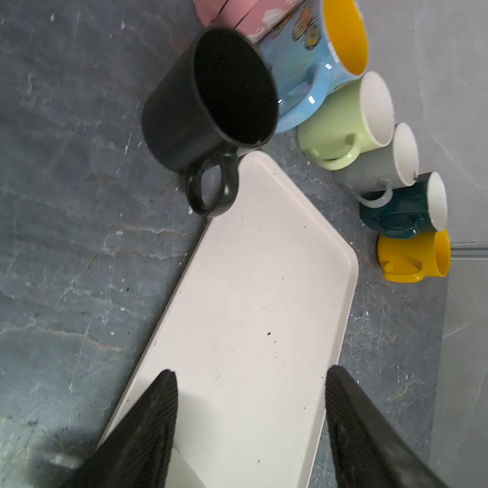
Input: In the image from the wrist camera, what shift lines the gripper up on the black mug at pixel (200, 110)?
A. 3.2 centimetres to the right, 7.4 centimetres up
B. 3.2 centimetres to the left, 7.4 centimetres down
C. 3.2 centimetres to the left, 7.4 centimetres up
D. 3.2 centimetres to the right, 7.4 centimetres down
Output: C.
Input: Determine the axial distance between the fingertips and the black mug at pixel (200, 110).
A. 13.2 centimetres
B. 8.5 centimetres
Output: A.
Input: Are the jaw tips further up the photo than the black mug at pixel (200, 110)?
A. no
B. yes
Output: A.
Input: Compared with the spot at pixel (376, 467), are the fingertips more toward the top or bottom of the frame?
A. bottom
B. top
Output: B.
